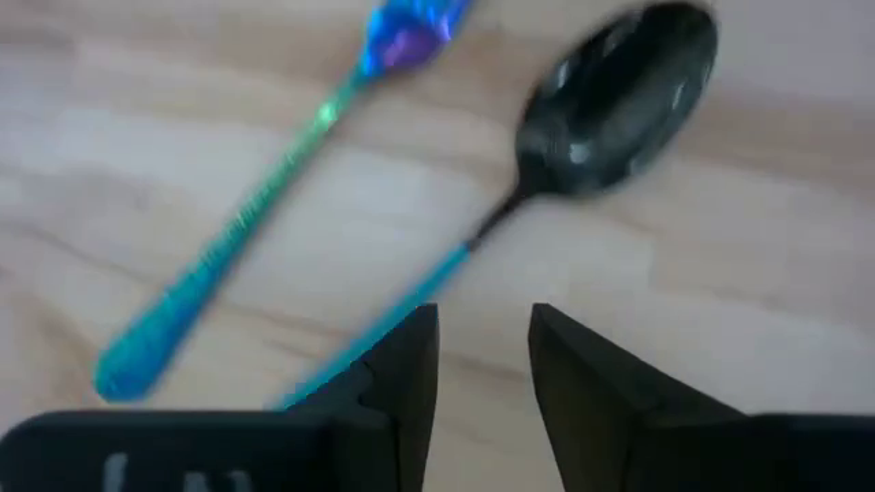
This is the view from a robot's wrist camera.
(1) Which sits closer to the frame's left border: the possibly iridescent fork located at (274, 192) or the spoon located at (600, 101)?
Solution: the possibly iridescent fork
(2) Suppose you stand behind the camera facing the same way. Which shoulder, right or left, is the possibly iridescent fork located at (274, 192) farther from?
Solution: right
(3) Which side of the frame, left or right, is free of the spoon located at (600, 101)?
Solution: left
